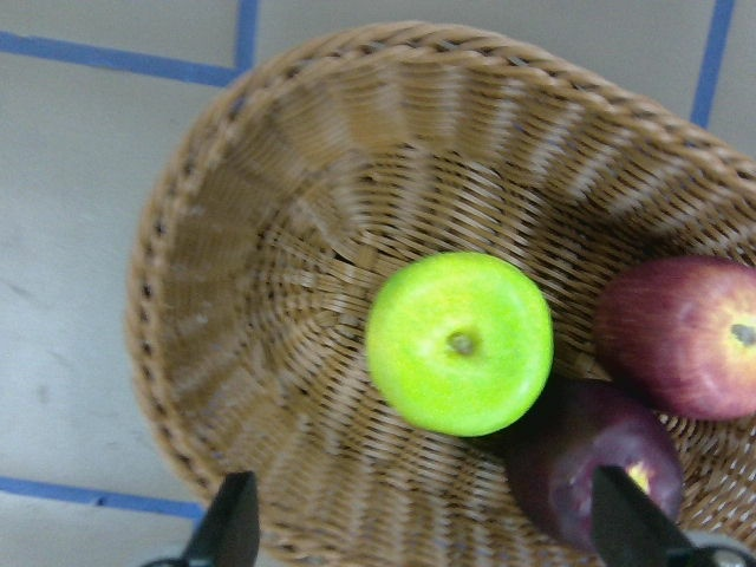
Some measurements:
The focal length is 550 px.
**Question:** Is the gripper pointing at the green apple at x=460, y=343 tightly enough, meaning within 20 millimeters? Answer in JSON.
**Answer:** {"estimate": false}

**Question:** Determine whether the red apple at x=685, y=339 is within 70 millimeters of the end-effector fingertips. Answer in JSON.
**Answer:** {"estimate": false}

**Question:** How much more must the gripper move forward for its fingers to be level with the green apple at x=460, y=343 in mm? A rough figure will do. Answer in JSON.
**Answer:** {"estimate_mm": 67}

